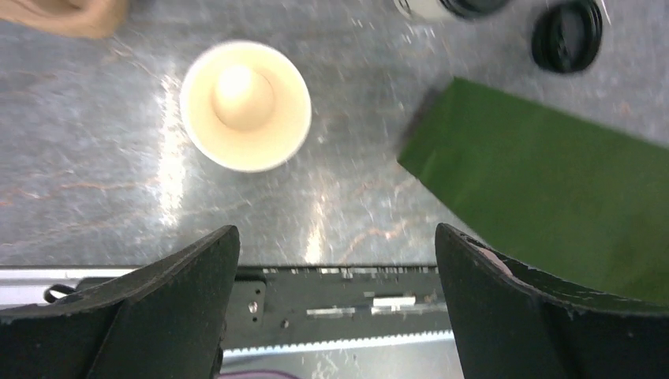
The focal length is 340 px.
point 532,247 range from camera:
242 millimeters.
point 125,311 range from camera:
70 millimeters.
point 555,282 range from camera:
85 millimeters.
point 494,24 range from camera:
414 millimeters.
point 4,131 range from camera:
303 millimeters.
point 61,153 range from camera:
321 millimeters.
